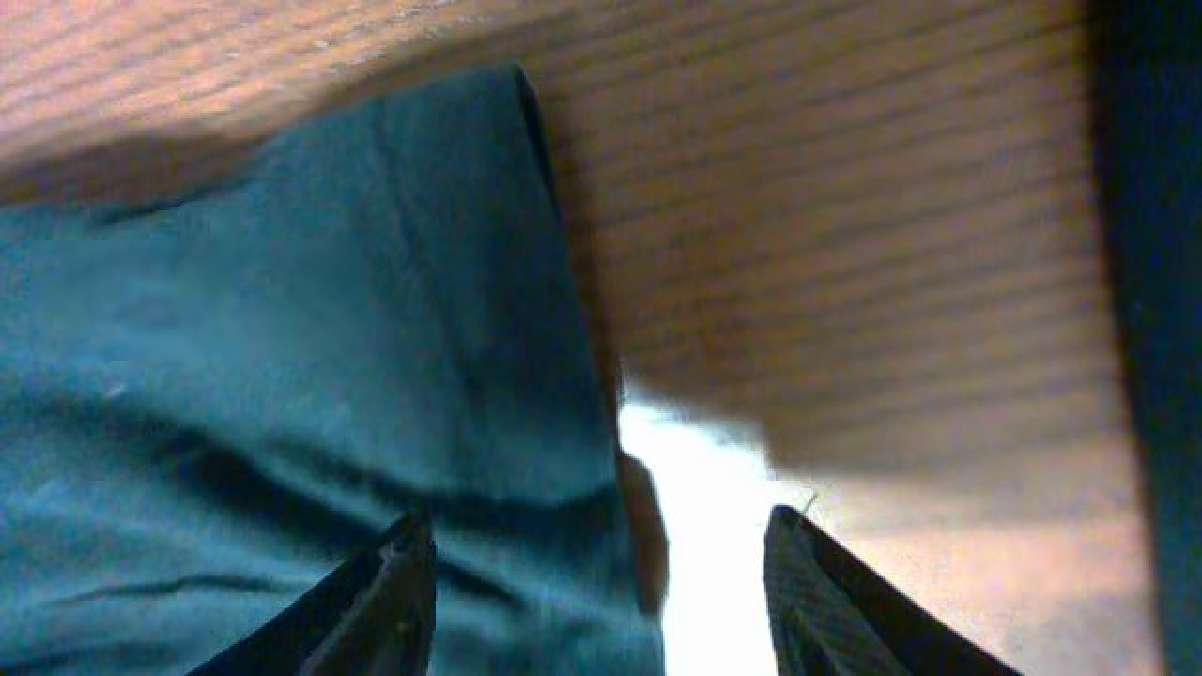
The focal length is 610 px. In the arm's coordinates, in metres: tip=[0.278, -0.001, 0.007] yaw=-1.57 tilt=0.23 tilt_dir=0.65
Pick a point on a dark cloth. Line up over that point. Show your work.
Dark cloth: at (1150, 30)
Where the gripper would land: (609, 499)
Gap right in the image ≈ 0.073 m
Gap up in the image ≈ 0.078 m
Image right, in the arm's axes = (cos(yaw), sin(yaw)) = (cos(-1.57), sin(-1.57)) = (0.001, -1.000)
Image up, in the arm's axes = (-sin(yaw), cos(yaw)) = (1.000, 0.001)
Move = gap right × image right + gap up × image up = 0.073 × (0.001, -1.000) + 0.078 × (1.000, 0.001) = (0.078, -0.073) m
New position = tip + move = (0.278, -0.001) + (0.078, -0.073) = (0.356, -0.074) m
Distance to move = √(0.078² + (-0.073)²) = 0.107 m
Lined up before the move (within 0.02 m)? 0.107 ≥ 0.02, so no
